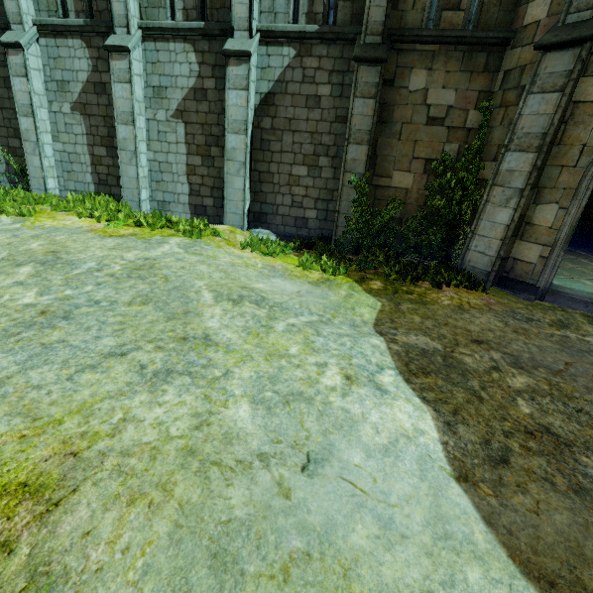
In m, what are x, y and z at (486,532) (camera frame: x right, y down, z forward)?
(1.51, 1.87, 2.55)

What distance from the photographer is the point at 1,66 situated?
10709 mm

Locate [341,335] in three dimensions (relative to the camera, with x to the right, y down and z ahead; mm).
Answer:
(664, 569, 4664)

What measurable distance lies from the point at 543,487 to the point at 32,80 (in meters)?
15.7

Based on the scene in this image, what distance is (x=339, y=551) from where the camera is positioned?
88.5 inches

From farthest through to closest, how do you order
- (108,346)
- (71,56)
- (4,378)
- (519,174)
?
(71,56) > (519,174) > (108,346) > (4,378)

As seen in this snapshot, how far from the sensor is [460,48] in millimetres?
8077

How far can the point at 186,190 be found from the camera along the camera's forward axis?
10.8m

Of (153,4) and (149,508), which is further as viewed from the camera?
(153,4)

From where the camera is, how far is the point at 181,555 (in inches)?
79.9

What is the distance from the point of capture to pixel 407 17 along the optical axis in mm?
8102

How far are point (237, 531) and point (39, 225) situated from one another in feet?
31.0

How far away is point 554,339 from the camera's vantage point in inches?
230

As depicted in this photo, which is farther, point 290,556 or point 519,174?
point 519,174

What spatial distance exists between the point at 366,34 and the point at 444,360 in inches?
333

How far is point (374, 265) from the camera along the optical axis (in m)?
8.80

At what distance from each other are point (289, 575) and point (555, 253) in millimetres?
8526

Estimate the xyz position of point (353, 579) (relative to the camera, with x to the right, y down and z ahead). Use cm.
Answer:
(38, 185, 212)

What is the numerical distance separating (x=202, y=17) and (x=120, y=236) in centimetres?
701

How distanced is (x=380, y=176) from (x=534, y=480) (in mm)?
8358

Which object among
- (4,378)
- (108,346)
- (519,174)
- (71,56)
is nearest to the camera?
(4,378)

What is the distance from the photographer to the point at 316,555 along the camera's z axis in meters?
2.20

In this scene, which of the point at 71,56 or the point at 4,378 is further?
the point at 71,56
